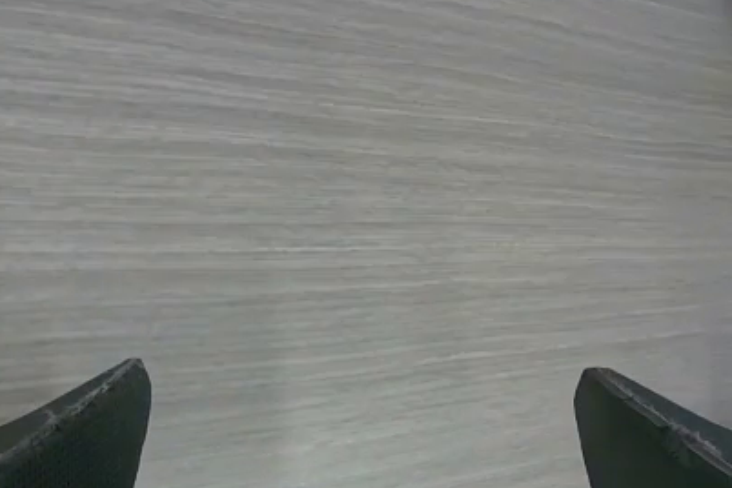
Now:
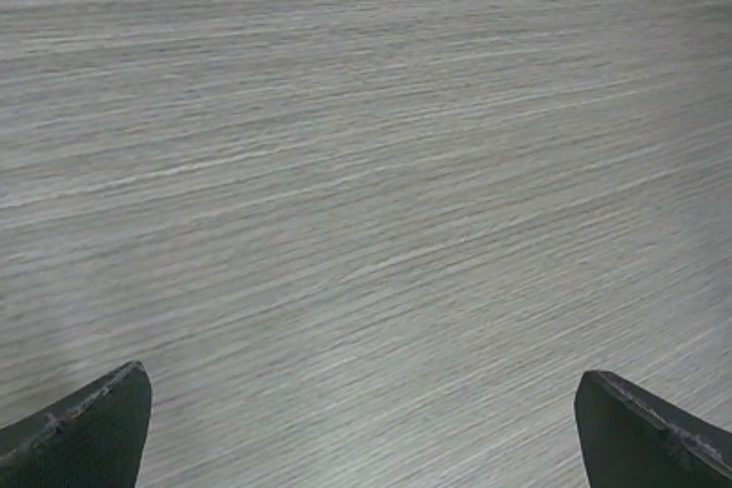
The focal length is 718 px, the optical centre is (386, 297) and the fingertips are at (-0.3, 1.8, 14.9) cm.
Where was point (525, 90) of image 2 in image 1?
[587, 238]
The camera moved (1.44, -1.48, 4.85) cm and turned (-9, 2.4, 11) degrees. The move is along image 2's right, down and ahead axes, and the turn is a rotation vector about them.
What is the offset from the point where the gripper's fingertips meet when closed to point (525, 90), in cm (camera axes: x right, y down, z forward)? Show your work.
Match in image 1: (587, 238)
Lens distortion: small
Without the rotation = (587, 238) rotated by (9, -2.4, -11) degrees = (534, 88)
Shift in x = 534 - 525 = 9 px, too small to triangulate
Estimated depth ~ 32.9 cm
Right of the camera = (x - centre x) * depth / focal length = (525 - 386) * 32.9 / 718 = 6.4 cm
Down from the camera = (y - centre y) * depth / focal length = (90 - 297) * 32.9 / 718 = -9.5 cm
From the fingertips = (right, down, depth) - fingertips = (6.4, -9.5, 32.9) - (-0.3, 1.8, 14.9) = (6.7, -11.3, 18.0) cm
Would closing now pinch that exact spot? no
